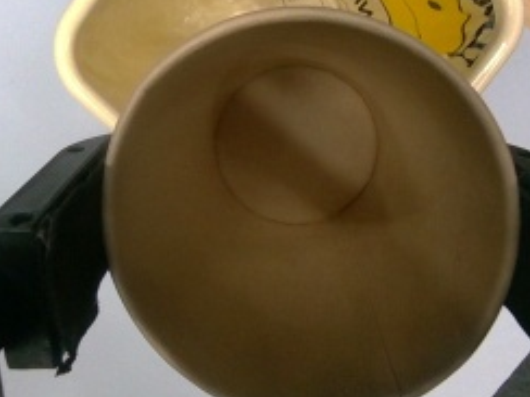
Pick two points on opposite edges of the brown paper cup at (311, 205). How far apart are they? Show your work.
Real size ≈ 6.7 cm
Edges: (107, 205), (515, 205)
Size in the image = 515 - 107 = 408 px
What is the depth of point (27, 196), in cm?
7.3
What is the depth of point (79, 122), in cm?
34.2
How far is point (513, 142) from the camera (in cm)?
35.5
